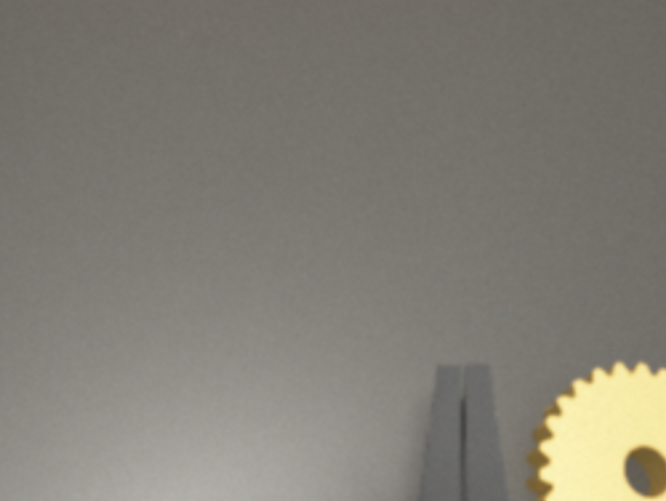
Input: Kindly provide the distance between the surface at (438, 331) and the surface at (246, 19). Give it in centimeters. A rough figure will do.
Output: 11 centimetres
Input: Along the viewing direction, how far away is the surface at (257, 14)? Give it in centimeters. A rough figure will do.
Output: 25 centimetres
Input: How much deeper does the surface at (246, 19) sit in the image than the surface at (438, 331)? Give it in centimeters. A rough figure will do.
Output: 4 centimetres
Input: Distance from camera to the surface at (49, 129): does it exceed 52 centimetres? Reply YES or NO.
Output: NO
